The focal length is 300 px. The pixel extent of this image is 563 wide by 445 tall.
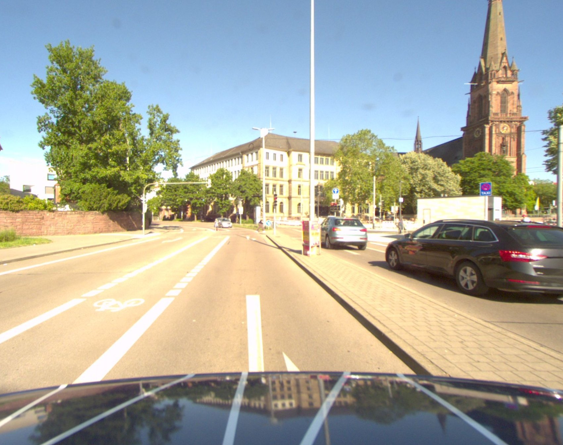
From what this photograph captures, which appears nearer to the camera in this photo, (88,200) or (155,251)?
(155,251)

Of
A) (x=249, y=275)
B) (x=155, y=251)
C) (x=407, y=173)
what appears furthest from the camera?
(x=407, y=173)

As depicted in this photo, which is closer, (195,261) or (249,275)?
(249,275)

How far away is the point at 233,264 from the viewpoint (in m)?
10.7

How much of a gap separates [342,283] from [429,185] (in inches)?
2707

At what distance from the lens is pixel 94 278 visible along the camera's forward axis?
8321 millimetres

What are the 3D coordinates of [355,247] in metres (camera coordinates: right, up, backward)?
(3.36, -1.18, -14.66)

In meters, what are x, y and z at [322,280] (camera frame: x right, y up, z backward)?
(0.94, -1.41, -7.57)

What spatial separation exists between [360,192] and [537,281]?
61086 millimetres

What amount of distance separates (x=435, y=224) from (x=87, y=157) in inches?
1243

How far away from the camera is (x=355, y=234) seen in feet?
46.5

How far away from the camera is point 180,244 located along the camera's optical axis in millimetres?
18704

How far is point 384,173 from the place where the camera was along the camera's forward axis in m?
65.1

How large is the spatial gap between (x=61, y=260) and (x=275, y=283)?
34.2 ft

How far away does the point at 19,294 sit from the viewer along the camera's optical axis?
6.44 meters

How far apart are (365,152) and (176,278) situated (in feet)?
208

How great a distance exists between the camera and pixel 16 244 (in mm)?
15104

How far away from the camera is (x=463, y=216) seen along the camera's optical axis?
19424mm

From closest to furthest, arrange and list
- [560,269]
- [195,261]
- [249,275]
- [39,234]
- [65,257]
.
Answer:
[560,269] < [249,275] < [195,261] < [65,257] < [39,234]

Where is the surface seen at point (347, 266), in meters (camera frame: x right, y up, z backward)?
(2.13, -1.45, -10.34)

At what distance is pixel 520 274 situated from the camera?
5.35m

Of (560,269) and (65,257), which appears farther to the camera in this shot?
(65,257)

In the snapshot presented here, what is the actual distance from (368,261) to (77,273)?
1022cm
